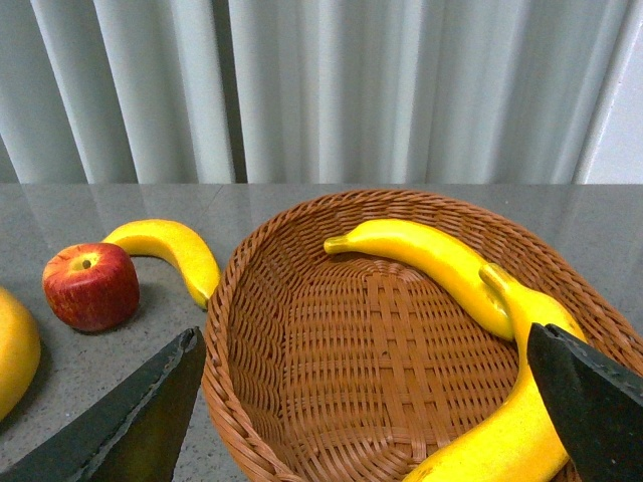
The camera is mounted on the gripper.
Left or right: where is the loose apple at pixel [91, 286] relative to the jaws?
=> left
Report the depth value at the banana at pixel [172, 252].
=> 390 millimetres
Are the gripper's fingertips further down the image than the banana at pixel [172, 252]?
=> yes
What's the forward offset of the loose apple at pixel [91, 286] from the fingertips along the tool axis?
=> 174 millimetres
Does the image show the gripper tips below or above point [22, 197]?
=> below
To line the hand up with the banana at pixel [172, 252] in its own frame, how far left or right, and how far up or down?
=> left 156 millimetres, then down 131 millimetres
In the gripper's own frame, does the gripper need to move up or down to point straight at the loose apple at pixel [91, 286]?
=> down
